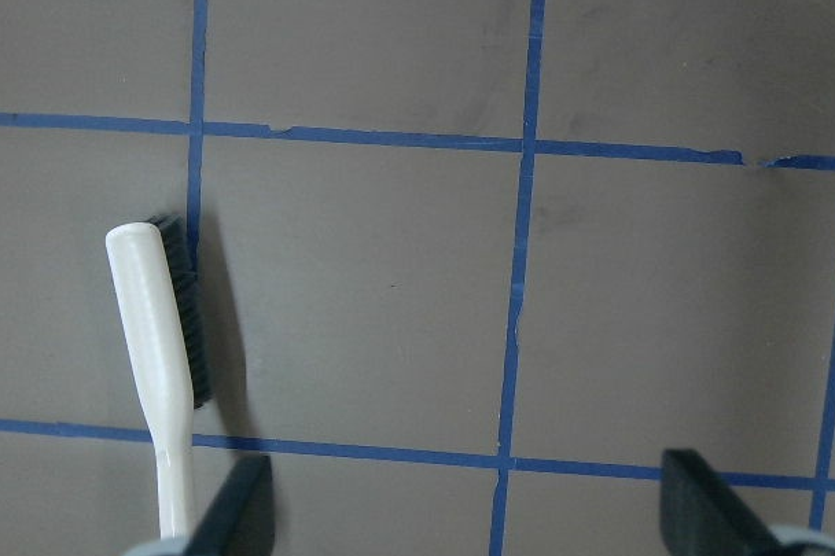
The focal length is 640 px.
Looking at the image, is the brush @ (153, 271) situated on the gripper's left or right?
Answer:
I'd say left.
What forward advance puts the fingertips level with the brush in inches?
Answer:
I'd say 10 in.
